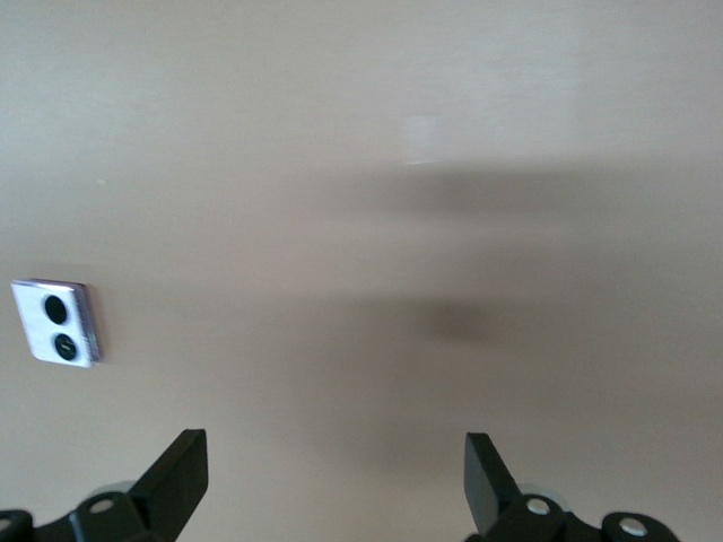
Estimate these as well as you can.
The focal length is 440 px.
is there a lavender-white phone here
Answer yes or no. Yes.
